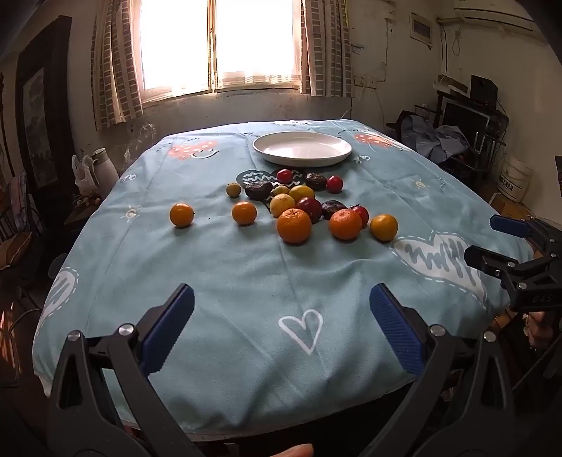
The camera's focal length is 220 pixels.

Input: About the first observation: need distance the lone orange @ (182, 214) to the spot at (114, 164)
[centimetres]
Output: 125.9
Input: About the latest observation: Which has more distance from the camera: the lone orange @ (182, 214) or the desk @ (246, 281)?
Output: lone orange
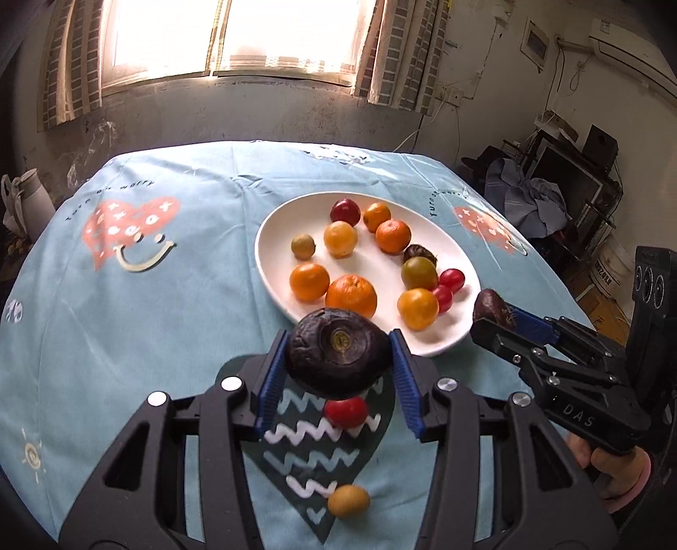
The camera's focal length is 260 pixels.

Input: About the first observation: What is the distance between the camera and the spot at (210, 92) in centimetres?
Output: 106.0
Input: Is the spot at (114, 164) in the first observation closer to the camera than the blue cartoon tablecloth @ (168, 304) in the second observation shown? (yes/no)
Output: no
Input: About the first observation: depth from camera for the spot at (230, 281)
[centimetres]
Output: 23.5
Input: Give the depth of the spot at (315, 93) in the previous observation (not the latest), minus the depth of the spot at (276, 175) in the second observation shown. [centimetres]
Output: 63.5
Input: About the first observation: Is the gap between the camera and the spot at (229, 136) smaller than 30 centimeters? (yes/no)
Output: no
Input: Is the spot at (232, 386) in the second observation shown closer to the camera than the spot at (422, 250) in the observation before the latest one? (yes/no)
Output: yes
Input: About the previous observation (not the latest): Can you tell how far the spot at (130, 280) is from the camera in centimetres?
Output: 22.0
